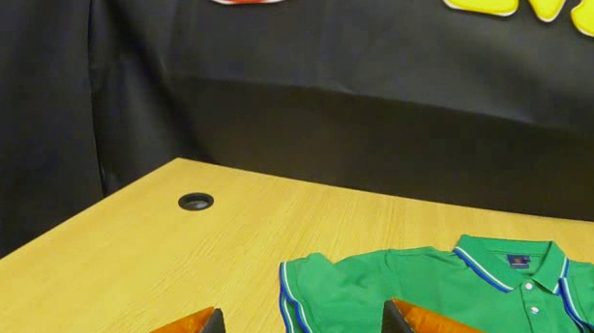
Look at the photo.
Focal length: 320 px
What is the distance between the camera and the point at (440,208)?
=> 414 mm
What is the distance between the camera and the point at (120,43)?
=> 510 mm
What is the distance between the camera and the point at (304,21)?
=> 401 mm
What is the distance between the camera and the point at (193,327)?
=> 109 mm
What is the distance between the camera and the point at (311,193)?
=> 450 mm
What is the distance between the camera and the point at (353,242)?
=> 343 mm
What is the distance between the camera and the point at (129,289)?
=> 243 mm
How far is the point at (129,289) from the point at (353,242)?
=> 248 mm
